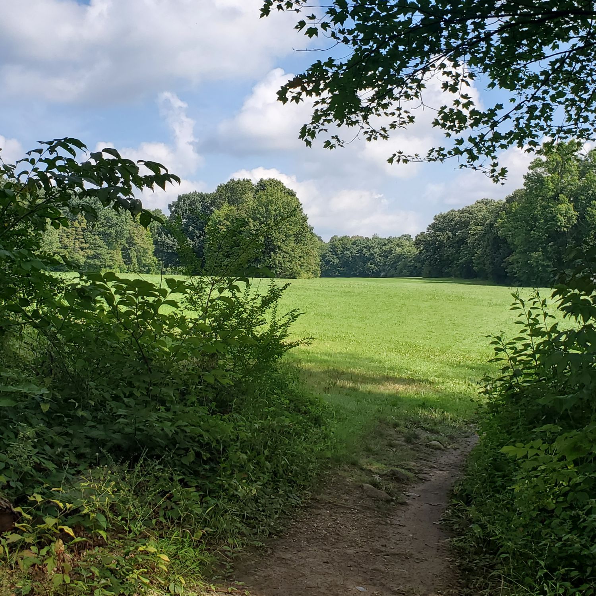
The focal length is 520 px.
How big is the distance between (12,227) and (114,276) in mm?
1016

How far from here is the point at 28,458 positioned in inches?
140

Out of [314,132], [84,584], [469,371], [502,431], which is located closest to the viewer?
[84,584]

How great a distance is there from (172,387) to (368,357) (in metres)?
12.6

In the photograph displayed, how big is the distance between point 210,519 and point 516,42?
628 cm

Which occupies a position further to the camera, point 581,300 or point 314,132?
point 314,132

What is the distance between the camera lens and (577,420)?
483 cm

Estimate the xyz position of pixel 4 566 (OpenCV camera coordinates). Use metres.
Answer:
(-1.65, 1.51, 2.94)

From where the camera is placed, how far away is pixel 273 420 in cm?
620

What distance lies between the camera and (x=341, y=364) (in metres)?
14.6

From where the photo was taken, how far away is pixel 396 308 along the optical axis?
35.6m

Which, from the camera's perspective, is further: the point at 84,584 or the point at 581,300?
the point at 581,300

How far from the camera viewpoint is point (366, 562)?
4195 millimetres

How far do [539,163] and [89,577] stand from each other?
13.0 metres

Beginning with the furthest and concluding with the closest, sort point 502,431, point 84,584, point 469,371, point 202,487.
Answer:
1. point 469,371
2. point 502,431
3. point 202,487
4. point 84,584

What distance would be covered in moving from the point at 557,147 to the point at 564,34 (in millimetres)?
2666

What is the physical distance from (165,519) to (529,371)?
17.9ft

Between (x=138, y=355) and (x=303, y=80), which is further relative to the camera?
(x=303, y=80)

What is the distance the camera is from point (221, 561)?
3.83 m

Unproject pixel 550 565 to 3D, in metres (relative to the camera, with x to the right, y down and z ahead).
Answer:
(1.69, 1.79, 3.51)

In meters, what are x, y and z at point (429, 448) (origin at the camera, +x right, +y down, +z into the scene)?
(1.98, 2.26, 7.89)

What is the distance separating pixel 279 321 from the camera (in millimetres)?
7383

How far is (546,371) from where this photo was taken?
4801mm
